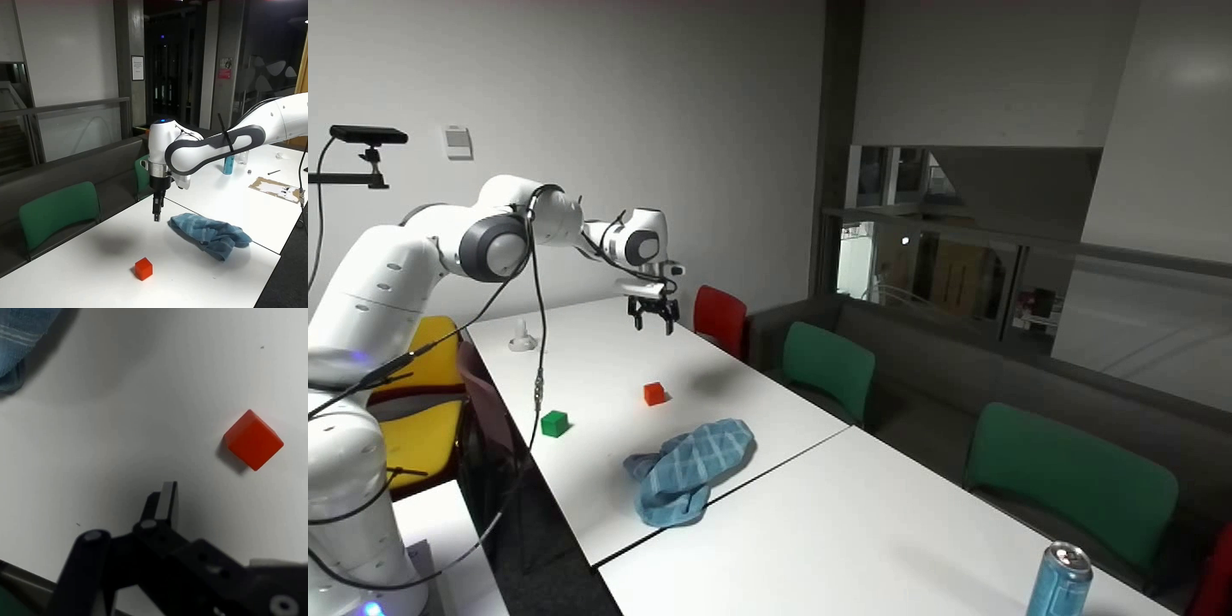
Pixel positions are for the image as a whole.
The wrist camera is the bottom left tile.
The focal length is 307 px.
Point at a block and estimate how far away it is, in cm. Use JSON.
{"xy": [253, 440], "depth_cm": 36.6}
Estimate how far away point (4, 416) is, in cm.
39.8
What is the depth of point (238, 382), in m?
0.388
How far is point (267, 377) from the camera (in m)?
0.386
